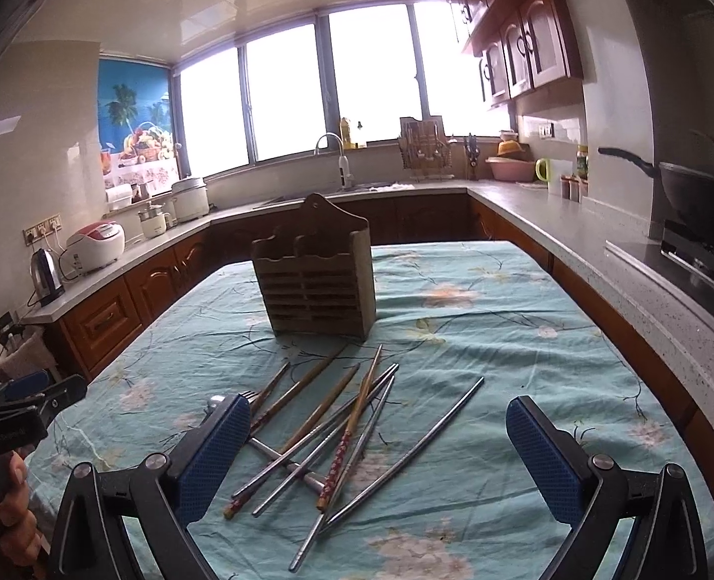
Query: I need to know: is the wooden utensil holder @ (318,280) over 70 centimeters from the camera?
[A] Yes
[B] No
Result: B
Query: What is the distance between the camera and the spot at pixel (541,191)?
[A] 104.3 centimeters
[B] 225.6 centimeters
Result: A
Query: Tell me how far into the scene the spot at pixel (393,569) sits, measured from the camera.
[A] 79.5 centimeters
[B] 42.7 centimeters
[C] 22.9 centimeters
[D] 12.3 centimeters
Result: D
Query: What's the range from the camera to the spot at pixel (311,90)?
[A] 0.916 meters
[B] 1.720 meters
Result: B
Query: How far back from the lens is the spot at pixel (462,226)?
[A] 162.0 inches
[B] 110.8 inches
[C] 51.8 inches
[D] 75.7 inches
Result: C
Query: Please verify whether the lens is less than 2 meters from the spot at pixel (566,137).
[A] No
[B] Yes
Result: B
